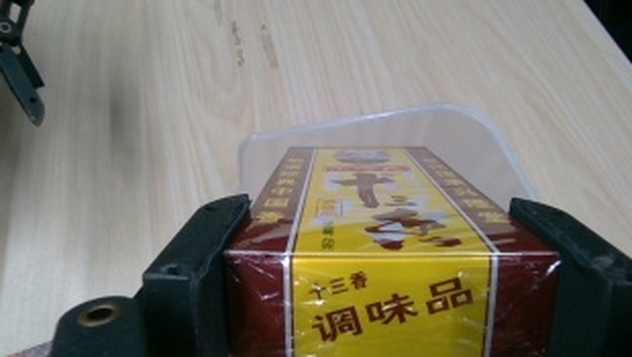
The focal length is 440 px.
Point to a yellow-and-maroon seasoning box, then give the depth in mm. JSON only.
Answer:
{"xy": [382, 256], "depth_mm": 75}

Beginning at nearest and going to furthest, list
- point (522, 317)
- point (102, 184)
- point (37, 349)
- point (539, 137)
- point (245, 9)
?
point (522, 317) → point (37, 349) → point (102, 184) → point (539, 137) → point (245, 9)

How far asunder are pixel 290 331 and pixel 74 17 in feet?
1.25

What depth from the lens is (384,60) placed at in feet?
1.21

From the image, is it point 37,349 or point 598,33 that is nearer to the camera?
point 37,349

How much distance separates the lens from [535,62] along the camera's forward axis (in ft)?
1.26

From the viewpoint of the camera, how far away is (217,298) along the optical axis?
0.07 meters

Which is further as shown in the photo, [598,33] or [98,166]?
[598,33]

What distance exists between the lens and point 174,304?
0.07m

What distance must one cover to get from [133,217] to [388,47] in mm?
242

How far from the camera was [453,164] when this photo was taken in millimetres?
242

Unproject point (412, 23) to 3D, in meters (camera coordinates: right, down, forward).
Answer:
(0.087, -0.138, 0.397)

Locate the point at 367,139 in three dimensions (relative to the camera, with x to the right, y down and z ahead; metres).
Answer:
(0.026, -0.019, 0.223)

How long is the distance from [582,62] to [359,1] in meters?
0.21

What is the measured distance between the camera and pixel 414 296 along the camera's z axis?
0.08 meters

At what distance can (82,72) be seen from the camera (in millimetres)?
338

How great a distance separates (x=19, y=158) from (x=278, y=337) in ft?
0.95

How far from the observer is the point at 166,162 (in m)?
0.30
